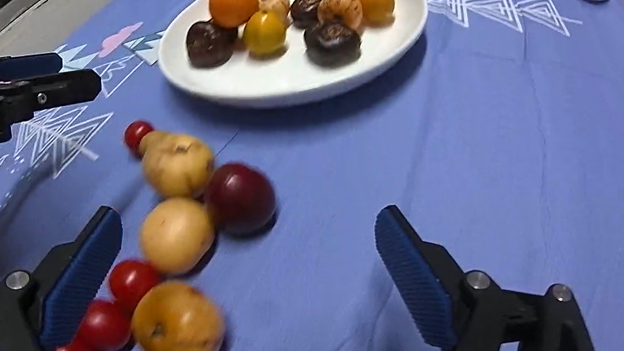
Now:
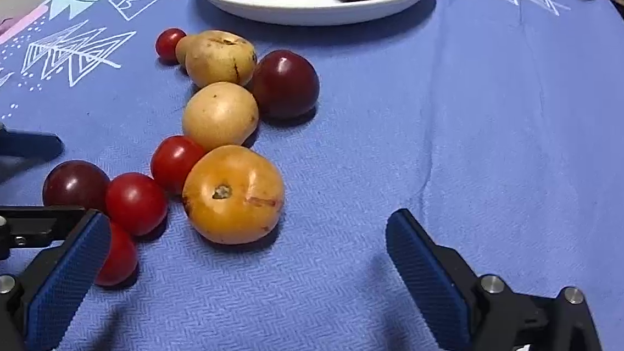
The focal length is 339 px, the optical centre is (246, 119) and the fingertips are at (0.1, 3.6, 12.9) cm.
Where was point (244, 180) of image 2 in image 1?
[176, 324]
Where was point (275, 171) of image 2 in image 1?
[207, 312]
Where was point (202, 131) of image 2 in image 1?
[153, 257]
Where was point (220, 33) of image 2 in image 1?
[175, 136]
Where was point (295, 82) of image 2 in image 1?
[247, 200]
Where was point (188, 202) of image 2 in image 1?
[135, 333]
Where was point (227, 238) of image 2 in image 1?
out of view
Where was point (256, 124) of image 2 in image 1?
[212, 241]
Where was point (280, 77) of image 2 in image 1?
[230, 196]
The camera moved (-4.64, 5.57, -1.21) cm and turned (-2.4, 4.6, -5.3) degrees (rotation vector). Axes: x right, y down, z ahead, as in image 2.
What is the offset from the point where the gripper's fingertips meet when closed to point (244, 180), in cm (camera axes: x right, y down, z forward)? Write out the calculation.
Same point in image 1: (176, 324)
Lens distortion: too large to triangulate
Depth by eye ≈ 13.6 cm
Right of the camera = (x - centre x) × depth / focal length = (244 - 246) × 13.6 / 339 = -0.1 cm
Down from the camera = (y - centre y) × depth / focal length = (180 - 119) × 13.6 / 339 = 2.4 cm
From the fingertips = (right, down, depth) - fingertips = (-0.1, 2.4, 13.6) - (0.1, 3.6, 12.9) = (-0.2, -1.2, 0.7) cm
Would the fingertips close on that exact spot? maybe
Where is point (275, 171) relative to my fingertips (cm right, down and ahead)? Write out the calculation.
Same point in image 1: (207, 312)
Lens distortion: too large to triangulate
Depth by eye ≈ 14.4 cm
Right of the camera = (x - centre x) × depth / focal length = (275 - 246) × 14.4 / 339 = 1.2 cm
Down from the camera = (y - centre y) × depth / focal length = (171 - 119) × 14.4 / 339 = 2.2 cm
From the fingertips = (right, down, depth) - fingertips = (1.2, 2.2, 14.4) - (0.1, 3.6, 12.9) = (1.1, -1.4, 1.5) cm
Would the fingertips close on that exact spot? no
